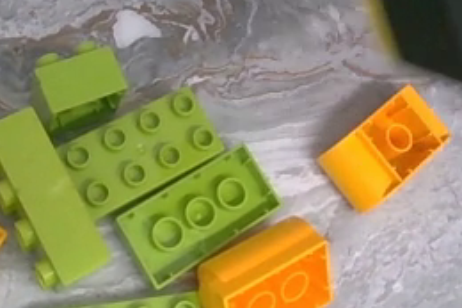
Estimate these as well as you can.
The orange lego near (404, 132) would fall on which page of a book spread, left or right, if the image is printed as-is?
Right.
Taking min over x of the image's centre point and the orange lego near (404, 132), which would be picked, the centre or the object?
The centre.
